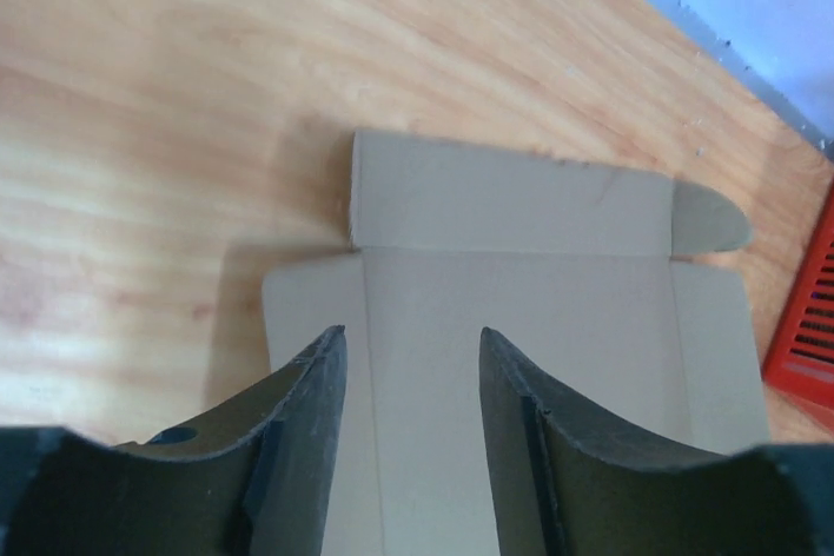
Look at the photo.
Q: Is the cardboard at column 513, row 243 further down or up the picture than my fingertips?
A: Up.
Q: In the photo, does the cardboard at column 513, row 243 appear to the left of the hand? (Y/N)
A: N.
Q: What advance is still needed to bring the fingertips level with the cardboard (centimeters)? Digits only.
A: 13.3
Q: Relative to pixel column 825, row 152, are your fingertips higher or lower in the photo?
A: Lower.
